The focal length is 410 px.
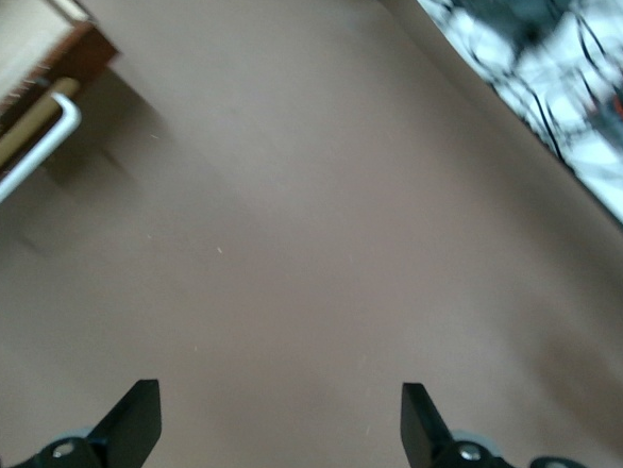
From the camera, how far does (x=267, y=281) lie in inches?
23.59

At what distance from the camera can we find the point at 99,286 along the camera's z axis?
23.17 inches

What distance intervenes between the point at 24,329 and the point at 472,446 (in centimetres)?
66.4

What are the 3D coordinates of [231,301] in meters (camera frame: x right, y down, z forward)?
(-0.117, 0.098, 0.597)

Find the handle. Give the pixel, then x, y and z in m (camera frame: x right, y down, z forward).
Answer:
[33,163], at (-0.299, -0.076, 0.441)

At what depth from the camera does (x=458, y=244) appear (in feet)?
2.01

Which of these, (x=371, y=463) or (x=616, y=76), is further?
(x=371, y=463)

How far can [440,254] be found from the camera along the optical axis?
24.05 inches

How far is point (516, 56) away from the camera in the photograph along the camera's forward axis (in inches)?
20.93

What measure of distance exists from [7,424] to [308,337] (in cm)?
44.9

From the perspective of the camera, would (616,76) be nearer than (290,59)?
Yes

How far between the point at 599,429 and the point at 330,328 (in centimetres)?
44.3

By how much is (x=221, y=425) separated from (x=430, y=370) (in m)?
0.32

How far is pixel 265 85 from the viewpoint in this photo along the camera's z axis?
1.982 feet

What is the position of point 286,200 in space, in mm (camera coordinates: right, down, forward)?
(-37, -48, 603)

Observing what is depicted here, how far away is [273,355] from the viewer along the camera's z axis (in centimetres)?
59.8

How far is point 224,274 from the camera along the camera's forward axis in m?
0.60

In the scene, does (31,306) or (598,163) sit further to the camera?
(31,306)
